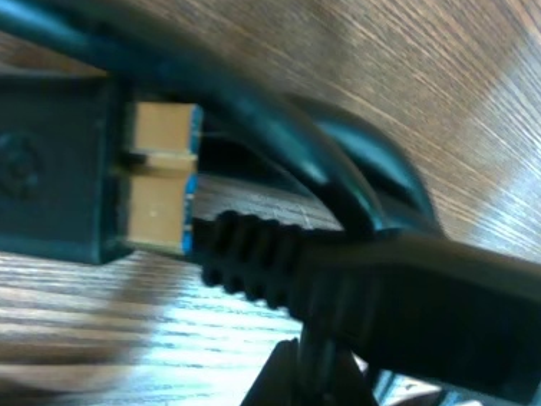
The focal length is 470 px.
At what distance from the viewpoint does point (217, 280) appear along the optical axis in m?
0.094

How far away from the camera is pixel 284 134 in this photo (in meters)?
0.072

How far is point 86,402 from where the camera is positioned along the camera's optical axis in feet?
0.450

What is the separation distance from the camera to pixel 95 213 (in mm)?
63

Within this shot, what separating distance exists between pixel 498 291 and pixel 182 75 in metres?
0.060

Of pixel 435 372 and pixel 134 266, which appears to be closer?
pixel 435 372

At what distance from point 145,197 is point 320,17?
6.3 centimetres

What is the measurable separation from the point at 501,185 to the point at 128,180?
166mm

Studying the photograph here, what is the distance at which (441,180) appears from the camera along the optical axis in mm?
161

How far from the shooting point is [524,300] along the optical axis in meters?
0.074

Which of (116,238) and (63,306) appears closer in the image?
(116,238)

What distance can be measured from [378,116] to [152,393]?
0.109 metres

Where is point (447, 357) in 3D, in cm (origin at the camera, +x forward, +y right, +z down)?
(7.8, 3.1, 2.7)

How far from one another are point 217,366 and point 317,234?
90 millimetres

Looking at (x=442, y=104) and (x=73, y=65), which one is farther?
(x=442, y=104)

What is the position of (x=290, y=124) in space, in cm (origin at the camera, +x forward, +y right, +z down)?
(7.3, 0.3, -1.2)

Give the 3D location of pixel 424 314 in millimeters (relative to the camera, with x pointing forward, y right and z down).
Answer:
(78, 26, 19)

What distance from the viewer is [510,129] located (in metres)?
0.166

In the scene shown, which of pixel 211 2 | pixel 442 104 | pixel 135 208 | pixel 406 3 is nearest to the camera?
pixel 135 208

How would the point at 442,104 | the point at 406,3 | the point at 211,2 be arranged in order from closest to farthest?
the point at 211,2, the point at 406,3, the point at 442,104

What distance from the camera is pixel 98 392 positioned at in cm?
13.7

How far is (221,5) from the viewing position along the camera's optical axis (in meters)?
0.092

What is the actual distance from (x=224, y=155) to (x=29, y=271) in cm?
5.0
